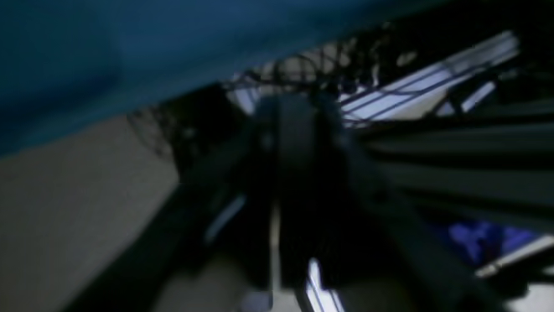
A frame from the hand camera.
- pixel (x=45, y=117) depth estimate: 184 millimeters.
- pixel (x=490, y=189) distance to camera: 242 millimeters.
- closer: pixel (x=18, y=40) or pixel (x=32, y=215): Pixel (x=18, y=40).
- pixel (x=490, y=189) distance from pixel (x=28, y=190): 884 millimeters.
